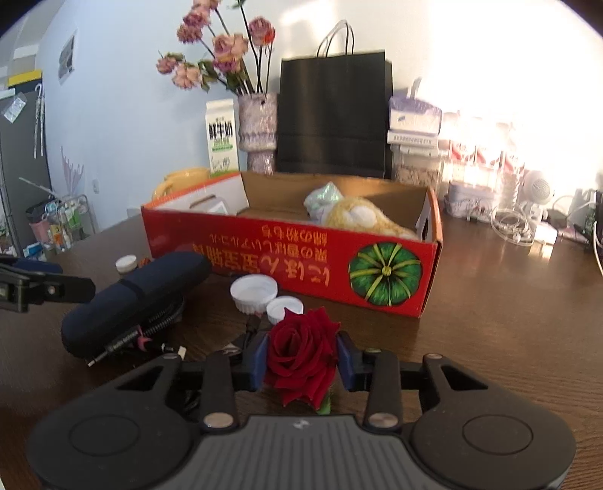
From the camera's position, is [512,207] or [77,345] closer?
[77,345]

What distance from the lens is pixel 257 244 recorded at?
25.0 centimetres

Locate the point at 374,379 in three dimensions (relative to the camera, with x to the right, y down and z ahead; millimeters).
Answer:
(21, 31, 77)

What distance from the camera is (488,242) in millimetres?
379

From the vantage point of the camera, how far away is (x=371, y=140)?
0.517m

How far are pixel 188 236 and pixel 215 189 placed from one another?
0.551 ft

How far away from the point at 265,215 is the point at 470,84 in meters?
0.555

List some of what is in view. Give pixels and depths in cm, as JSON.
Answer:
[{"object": "red box", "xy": [290, 260], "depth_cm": 24.5}, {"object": "red rose", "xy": [302, 352], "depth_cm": 12.2}]

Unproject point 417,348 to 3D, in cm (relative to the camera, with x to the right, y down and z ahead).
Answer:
(8.8, 5.8, 19.6)

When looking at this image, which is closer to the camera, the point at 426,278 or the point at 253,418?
the point at 253,418

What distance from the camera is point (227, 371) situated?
79 millimetres

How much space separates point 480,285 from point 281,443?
0.983 feet

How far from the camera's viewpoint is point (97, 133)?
3.596ft

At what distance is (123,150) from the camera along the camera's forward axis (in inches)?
41.32

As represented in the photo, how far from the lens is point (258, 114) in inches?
23.21

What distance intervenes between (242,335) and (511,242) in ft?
1.478

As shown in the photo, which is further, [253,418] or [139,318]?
[139,318]

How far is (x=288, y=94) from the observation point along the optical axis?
1.812ft
